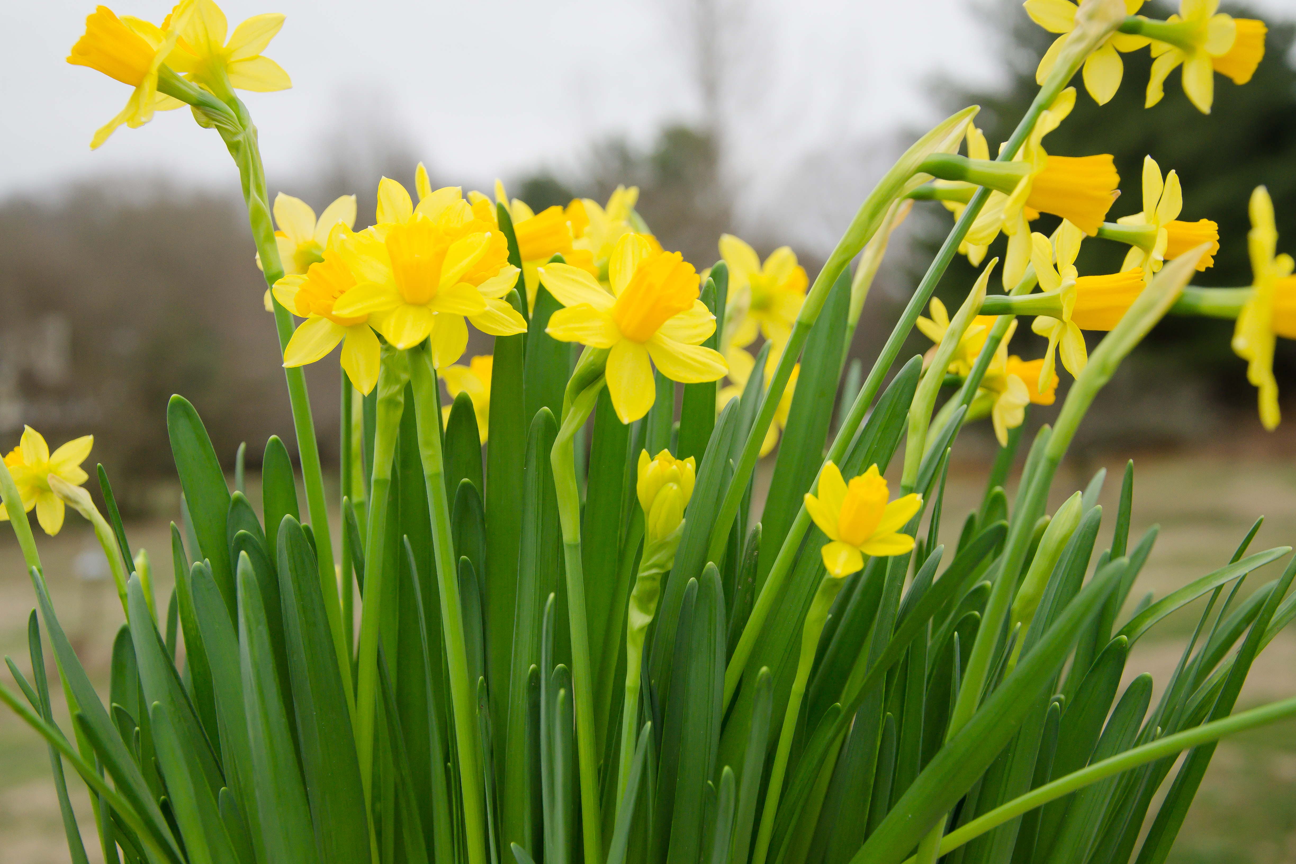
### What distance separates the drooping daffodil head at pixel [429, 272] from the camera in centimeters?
Roughly 27.5 centimeters

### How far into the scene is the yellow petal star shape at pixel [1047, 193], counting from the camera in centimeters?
Roughly 28.1 centimeters

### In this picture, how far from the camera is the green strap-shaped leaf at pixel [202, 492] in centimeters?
Roughly 34.7 centimeters

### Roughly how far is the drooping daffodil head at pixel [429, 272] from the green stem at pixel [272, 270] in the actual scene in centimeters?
Roughly 7.8 centimeters

